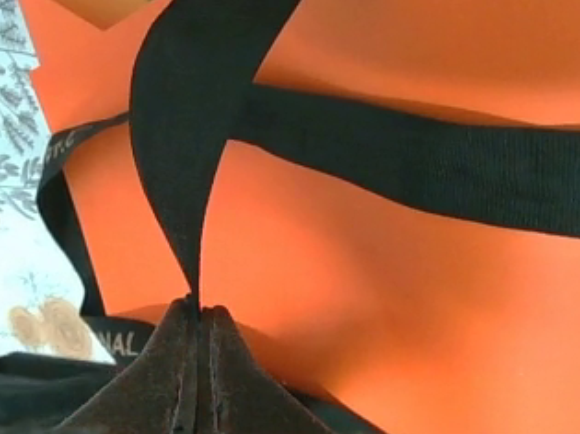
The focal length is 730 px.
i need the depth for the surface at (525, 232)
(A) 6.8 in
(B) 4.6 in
A
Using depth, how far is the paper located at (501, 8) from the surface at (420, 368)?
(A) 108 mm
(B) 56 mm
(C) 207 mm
A
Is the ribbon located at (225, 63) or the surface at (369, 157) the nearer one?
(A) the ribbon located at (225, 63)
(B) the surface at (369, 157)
A
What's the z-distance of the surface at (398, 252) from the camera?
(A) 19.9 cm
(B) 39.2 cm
A
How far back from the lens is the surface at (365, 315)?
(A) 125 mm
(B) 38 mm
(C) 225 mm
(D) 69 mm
C
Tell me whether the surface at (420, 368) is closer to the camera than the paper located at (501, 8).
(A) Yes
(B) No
B
